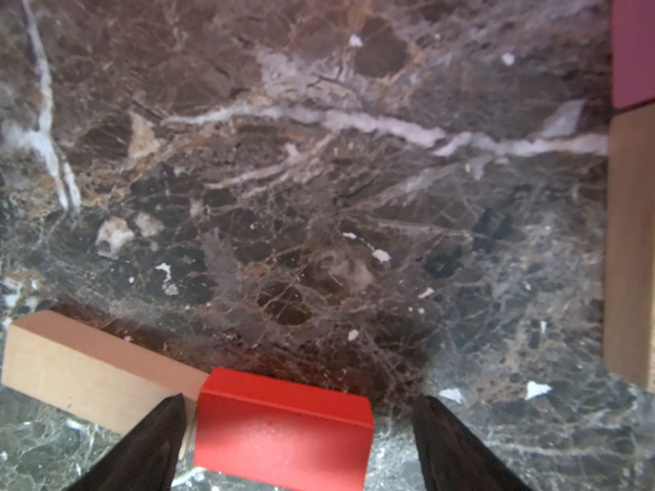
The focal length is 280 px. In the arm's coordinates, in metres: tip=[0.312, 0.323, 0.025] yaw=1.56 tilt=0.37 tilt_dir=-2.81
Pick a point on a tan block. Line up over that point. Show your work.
Tan block: pixel (75, 367)
Where the gripper would land: (299, 409)
Gap right in the picture ~ -0.080 m
Gap up in the picture ~ 0.011 m
Picture right, in the arm's axes = (cos(yaw), sin(yaw)) = (cos(1.56), sin(1.56)) = (0.011, 1.000)
Picture up, in the arm's axes = (-sin(yaw), cos(yaw)) = (-1.000, 0.011)
Move = gap right * picture right + gap up * picture up = -0.080 * (0.011, 1.000) + 0.011 * (-1.000, 0.011) = (-0.012, -0.080) m
Goal = tip + move = (0.312, 0.323) + (-0.012, -0.080) = (0.300, 0.243) m
Length of the move = sqrt((-0.012)**2 + (-0.080)**2) = 0.081 m
Lined up before moving (within 0.02 m)? 0.081 >= 0.02, so no
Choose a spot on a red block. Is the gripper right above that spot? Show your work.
Red block: pixel (288, 435)
Where the gripper would land: (299, 409)
Gap right in the picture ~ -0.003 m
Gap up in the picture ~ -0.007 m
Picture right, in the arm's axes = (cos(yaw), sin(yaw)) = (cos(1.56), sin(1.56)) = (0.011, 1.000)
Picture up, in the arm's axes = (-sin(yaw), cos(yaw)) = (-1.000, 0.011)
Move = gap right * picture right + gap up * picture up = -0.003 * (0.011, 1.000) + (-0.007) * (-1.000, 0.011) = (0.007, -0.003) m
Goal = tip + move = (0.312, 0.323) + (0.007, -0.003) = (0.319, 0.320) m
Length of the move = sqrt(0.007**2 + (-0.003)**2) = 0.008 m
Lined up (within 0.02 m)? 0.008 < 0.02, so yes
